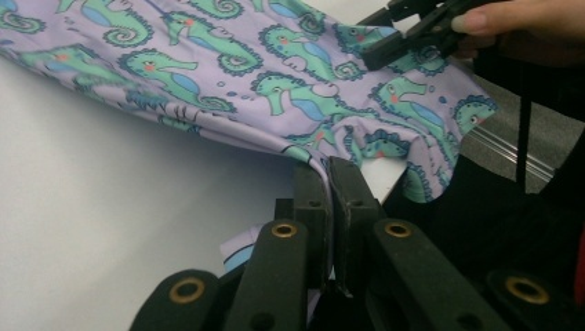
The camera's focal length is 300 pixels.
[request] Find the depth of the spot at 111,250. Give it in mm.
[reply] around 170 mm
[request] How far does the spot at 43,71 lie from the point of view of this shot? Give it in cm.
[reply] around 22.4 cm
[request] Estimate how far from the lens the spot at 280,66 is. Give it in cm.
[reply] around 27.9 cm
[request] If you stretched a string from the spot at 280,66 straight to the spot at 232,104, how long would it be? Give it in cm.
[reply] around 6.8 cm
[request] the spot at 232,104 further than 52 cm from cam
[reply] nope
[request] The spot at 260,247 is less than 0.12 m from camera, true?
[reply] yep
